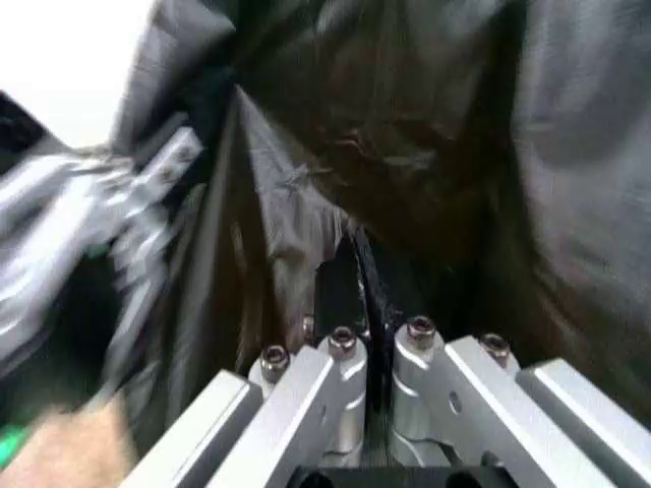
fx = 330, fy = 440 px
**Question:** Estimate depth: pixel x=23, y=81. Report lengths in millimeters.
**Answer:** 640 millimeters.

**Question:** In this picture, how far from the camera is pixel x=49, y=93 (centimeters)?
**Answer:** 65.9 centimeters.

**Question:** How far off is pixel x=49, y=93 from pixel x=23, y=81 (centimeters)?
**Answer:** 3.9 centimeters.

